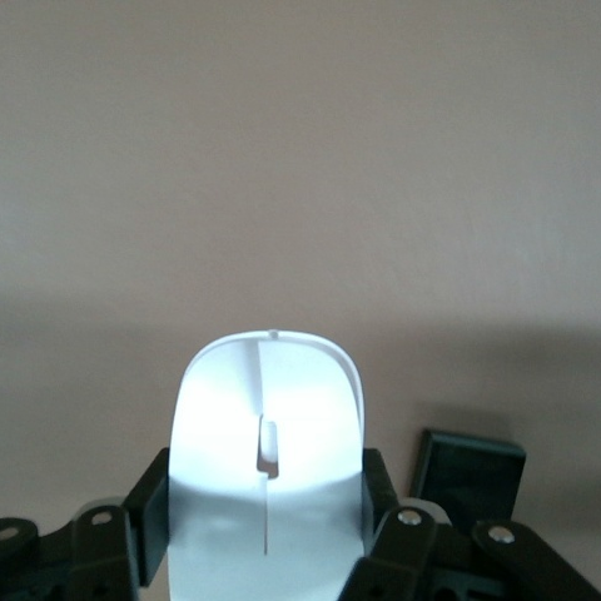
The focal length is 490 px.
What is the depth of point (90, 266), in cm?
31.5
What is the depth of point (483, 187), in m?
0.335
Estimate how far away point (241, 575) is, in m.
0.137
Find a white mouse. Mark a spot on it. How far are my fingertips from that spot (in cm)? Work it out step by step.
Where the fingertips would meet: pixel (268, 489), depth ≈ 16.4 cm
White mouse: pixel (266, 510), depth ≈ 13.5 cm
Forward = object depth - fingertip depth = 13.5 - 16.4 = -2.9 cm
Right of the fingertips ≈ 0.1 cm
Down from the fingertips ≈ -0.5 cm
Distance = √(forward² + right² + down²) = √((-2.9)² + 0.1² + (-0.5)²) = 2.9 cm
